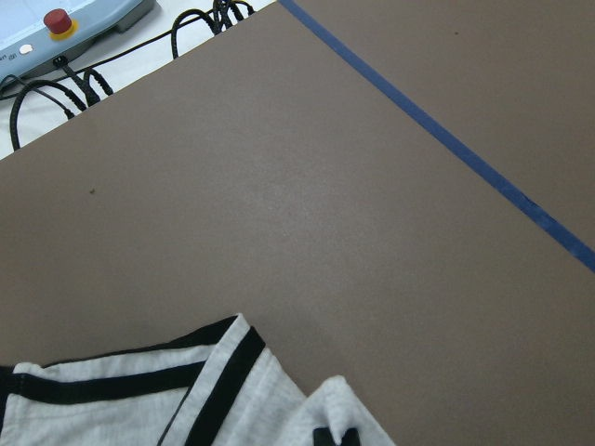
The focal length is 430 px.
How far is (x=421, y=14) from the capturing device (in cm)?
34.7

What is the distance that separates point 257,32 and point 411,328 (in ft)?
0.89

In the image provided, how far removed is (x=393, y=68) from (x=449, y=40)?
0.05 meters

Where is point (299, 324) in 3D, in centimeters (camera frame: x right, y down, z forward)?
(0.1, 5.7, 23.7)

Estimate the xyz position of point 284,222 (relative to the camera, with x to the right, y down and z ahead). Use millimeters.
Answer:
(-9, 1, 270)

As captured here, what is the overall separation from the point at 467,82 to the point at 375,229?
0.14m

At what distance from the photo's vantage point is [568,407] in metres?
0.20

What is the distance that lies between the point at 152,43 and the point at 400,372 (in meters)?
0.49

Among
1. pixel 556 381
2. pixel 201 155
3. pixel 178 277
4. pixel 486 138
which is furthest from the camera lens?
pixel 201 155

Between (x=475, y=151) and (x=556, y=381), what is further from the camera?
(x=475, y=151)

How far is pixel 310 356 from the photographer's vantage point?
0.23 metres

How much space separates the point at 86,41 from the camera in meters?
0.52

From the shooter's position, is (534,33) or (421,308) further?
(534,33)

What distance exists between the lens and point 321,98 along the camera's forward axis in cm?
31.8

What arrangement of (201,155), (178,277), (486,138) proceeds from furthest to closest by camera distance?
(201,155) > (486,138) > (178,277)

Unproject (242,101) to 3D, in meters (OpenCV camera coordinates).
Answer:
(-0.043, -0.091, 0.327)

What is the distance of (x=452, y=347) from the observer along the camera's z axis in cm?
22.1

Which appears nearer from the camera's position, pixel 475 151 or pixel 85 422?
pixel 85 422

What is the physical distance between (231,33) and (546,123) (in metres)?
0.25

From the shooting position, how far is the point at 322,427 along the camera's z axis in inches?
6.55

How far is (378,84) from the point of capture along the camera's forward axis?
0.32 m

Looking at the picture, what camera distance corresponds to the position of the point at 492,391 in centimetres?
20.9

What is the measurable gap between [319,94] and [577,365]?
0.765ft
